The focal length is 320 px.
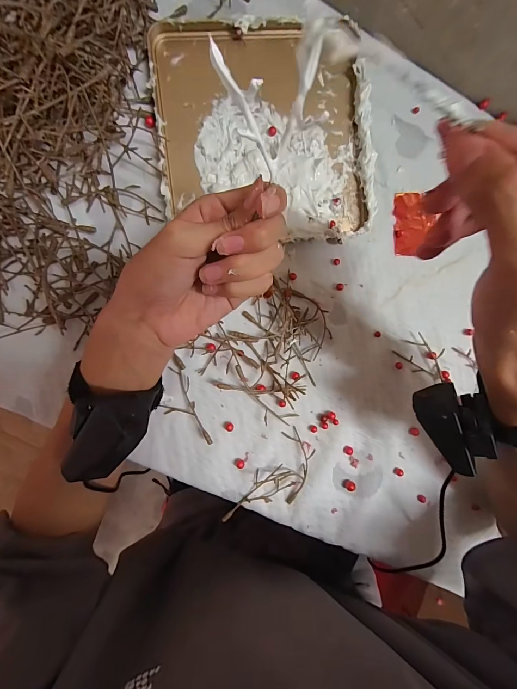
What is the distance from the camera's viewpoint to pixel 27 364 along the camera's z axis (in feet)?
0.924

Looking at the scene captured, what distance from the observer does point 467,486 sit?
337mm

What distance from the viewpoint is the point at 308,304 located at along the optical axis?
0.306 metres

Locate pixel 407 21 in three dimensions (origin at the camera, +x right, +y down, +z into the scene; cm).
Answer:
(13.8, -29.9, 29.4)

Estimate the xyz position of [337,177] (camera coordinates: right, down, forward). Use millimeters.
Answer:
(75, -159, 303)

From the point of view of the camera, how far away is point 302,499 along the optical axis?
0.317 m

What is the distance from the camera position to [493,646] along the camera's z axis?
240mm

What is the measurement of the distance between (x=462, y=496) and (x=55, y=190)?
1.630ft

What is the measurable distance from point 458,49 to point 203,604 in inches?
21.42

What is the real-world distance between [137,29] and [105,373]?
0.950 feet

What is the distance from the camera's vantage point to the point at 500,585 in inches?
9.83

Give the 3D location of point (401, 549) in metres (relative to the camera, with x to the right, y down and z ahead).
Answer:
(0.149, 0.213, 0.331)

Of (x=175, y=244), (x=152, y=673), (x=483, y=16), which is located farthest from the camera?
(x=483, y=16)

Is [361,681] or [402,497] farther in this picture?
[402,497]

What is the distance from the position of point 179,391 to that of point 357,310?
189 millimetres

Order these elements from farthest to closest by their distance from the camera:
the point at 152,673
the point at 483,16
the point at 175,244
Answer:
the point at 483,16 → the point at 152,673 → the point at 175,244

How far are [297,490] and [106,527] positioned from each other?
1032 millimetres

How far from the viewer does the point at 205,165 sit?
0.952 feet

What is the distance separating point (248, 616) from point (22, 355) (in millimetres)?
287

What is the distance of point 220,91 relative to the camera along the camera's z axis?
0.287m

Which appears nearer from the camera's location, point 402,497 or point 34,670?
point 34,670

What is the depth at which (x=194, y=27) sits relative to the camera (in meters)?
0.275

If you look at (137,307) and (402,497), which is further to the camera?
(402,497)
